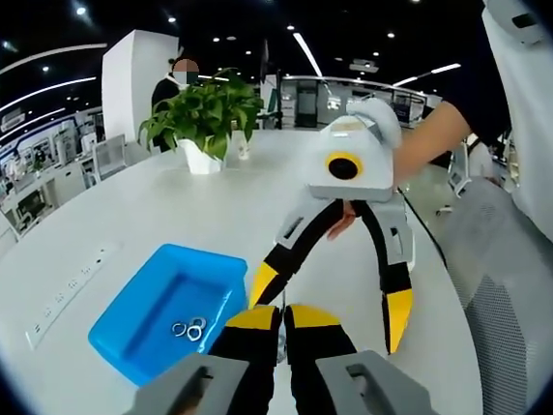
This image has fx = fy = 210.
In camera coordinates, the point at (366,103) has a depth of 0.143 metres.
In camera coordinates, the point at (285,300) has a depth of 0.221 metres.
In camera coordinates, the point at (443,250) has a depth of 0.277 metres.
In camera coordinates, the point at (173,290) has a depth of 0.228 metres.
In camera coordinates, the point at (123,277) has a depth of 0.238 metres.
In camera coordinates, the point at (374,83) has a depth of 4.648 metres.
